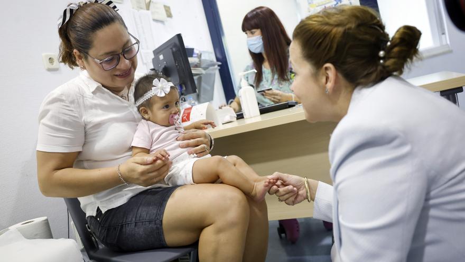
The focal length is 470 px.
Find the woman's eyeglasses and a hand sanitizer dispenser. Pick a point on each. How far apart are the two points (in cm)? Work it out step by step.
Woman's eyeglasses: pixel (115, 57), depth ≈ 152.0 cm
Hand sanitizer dispenser: pixel (248, 97), depth ≈ 202.7 cm
Gap across the image ≈ 45.6 cm
Depth gap = 202.7 − 152.0 = 50.7 cm
Straight-line distance = √(gap across the image² + depth gap²) = √(45.6² + 50.7²) = 68.2 cm
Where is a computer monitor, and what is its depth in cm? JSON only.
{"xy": [175, 64], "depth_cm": 240.8}
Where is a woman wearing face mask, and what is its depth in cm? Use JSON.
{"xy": [269, 73], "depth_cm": 287.2}
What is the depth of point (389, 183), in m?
1.058
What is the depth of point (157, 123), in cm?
163.8
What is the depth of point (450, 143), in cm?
108.1
